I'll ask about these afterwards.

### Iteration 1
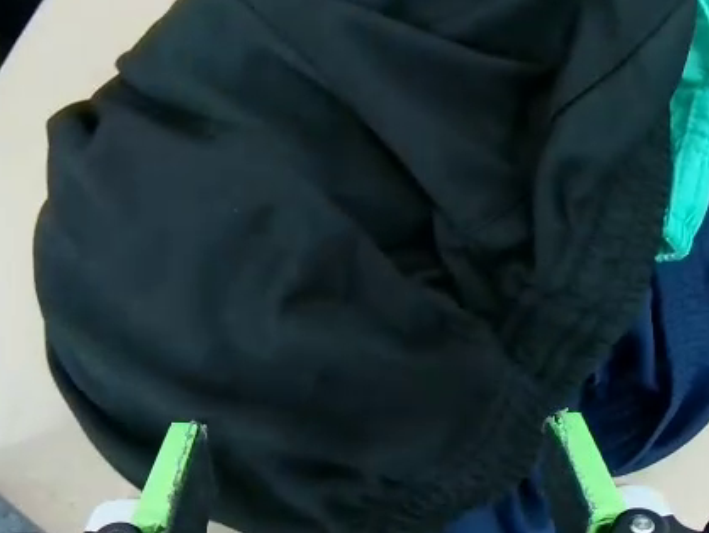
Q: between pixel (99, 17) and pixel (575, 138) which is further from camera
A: Pixel (99, 17)

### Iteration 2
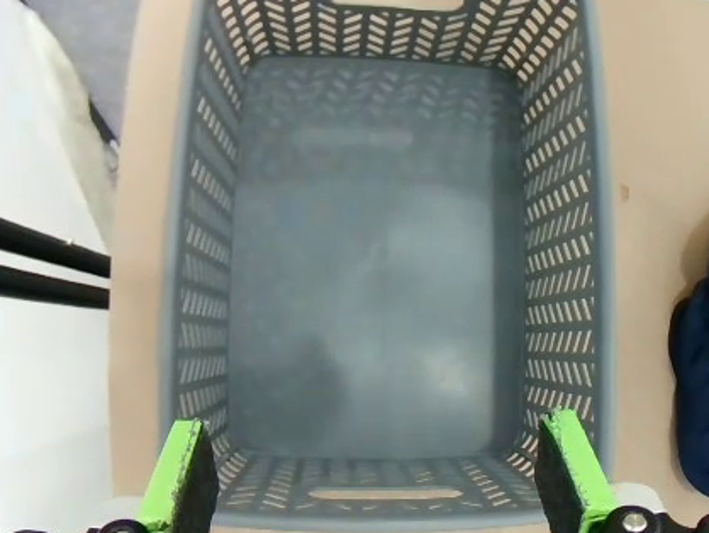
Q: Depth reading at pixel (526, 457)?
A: Around 37.2 cm
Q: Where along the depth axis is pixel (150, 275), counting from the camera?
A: Around 41.6 cm
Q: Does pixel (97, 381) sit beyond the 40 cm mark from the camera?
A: Yes
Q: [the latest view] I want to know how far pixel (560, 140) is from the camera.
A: Around 35.7 cm
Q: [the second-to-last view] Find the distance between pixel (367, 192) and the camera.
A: Around 16.9 cm
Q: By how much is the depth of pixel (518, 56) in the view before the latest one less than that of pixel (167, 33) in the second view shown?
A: 28.0 cm
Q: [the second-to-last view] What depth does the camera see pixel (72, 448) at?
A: Around 30.9 cm
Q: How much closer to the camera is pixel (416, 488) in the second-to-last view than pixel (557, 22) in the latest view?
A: 18.3 cm
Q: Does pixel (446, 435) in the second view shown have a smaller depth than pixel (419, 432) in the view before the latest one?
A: No
